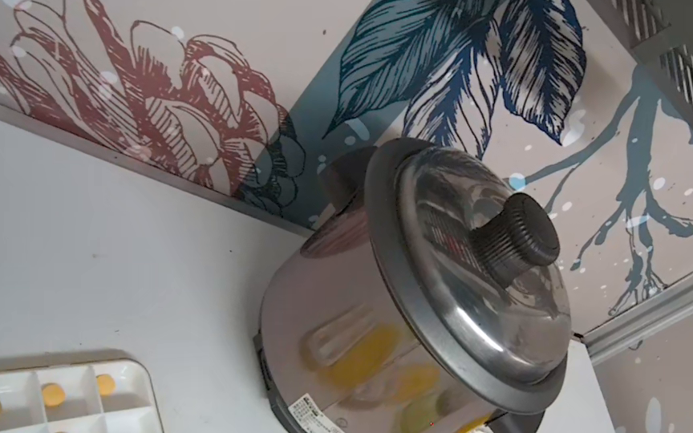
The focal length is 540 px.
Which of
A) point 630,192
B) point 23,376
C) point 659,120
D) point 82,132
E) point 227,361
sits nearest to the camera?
point 23,376

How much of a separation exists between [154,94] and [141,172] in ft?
0.191

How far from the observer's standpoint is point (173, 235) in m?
0.454

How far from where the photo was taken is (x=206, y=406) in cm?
38.4

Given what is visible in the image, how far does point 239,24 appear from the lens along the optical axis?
17.20 inches

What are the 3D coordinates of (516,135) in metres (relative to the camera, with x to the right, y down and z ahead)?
(0.175, -0.075, 0.542)

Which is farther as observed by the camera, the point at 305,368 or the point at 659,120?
the point at 659,120

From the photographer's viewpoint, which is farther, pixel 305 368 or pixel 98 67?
pixel 98 67

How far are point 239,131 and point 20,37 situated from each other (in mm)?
154

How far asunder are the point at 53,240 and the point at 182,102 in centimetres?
14.3

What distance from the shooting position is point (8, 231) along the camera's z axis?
37.9 cm

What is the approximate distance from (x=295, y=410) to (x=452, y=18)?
12.12 inches

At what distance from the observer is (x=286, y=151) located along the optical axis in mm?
523

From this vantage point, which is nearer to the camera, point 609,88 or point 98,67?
point 98,67

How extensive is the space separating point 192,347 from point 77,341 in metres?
0.072

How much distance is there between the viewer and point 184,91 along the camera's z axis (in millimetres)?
469

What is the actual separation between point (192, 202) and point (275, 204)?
9.9 centimetres

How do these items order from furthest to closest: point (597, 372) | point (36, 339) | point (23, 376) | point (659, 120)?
point (597, 372) → point (659, 120) → point (36, 339) → point (23, 376)

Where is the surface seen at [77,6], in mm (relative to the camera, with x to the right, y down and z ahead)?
(-173, -127, 418)

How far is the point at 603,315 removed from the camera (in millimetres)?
829

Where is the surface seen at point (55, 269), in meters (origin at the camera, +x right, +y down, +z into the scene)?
(-0.182, 0.036, 0.383)

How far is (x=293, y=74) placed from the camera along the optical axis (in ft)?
1.545

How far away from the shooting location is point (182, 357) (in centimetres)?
39.7
